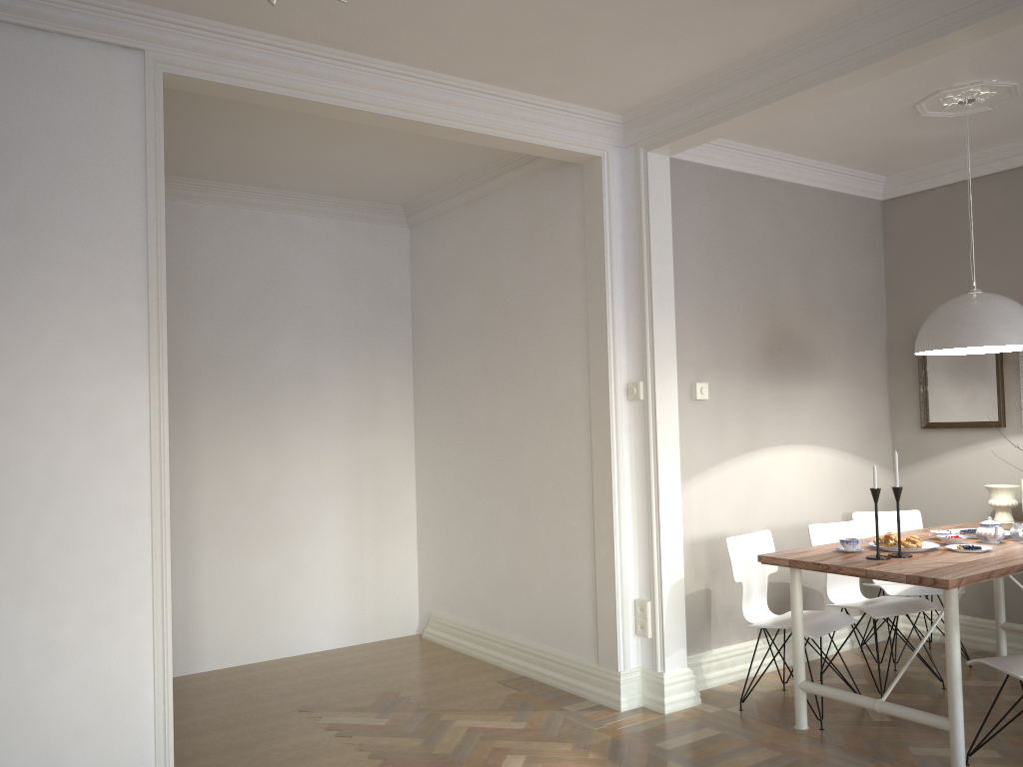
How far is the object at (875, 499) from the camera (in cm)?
365.2
